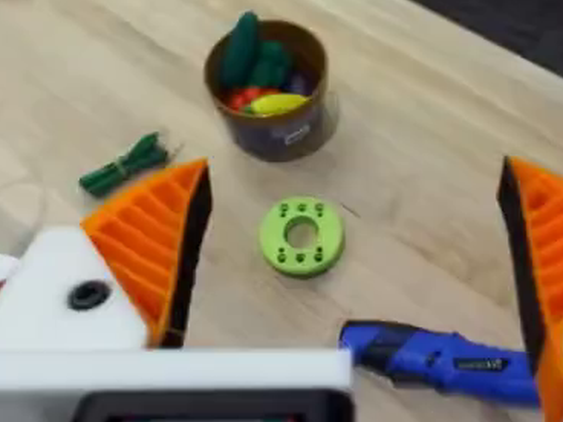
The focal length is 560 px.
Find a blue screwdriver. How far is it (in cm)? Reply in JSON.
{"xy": [436, 352], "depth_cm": 50.9}
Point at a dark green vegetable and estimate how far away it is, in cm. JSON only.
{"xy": [126, 165], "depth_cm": 64.3}
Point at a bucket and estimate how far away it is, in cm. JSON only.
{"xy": [268, 90], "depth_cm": 65.0}
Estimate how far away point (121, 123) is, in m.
0.699
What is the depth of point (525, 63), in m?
0.744
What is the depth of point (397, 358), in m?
0.512
